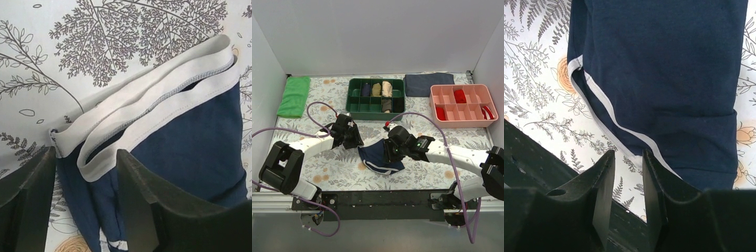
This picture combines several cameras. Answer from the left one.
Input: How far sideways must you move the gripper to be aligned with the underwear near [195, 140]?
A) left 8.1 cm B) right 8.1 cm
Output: B) right 8.1 cm
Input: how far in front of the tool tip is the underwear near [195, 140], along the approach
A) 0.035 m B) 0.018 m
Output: A) 0.035 m
